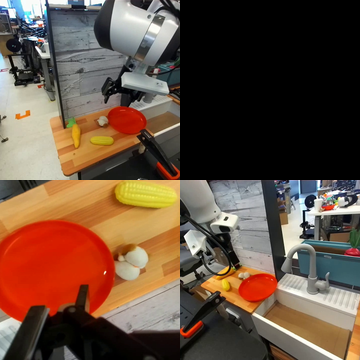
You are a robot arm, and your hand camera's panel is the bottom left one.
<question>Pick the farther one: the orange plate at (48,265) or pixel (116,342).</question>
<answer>Looks like the orange plate at (48,265).</answer>
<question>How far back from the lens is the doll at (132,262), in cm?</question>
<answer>Looks like 27.3cm.</answer>
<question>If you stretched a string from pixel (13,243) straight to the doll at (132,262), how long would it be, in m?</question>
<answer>That's roughly 0.171m.</answer>
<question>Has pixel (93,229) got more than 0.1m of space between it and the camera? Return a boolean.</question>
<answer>True</answer>
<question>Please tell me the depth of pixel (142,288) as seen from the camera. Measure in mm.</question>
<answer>Somewhere near 340mm.</answer>
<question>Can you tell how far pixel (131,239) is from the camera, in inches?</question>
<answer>Around 11.4in.</answer>
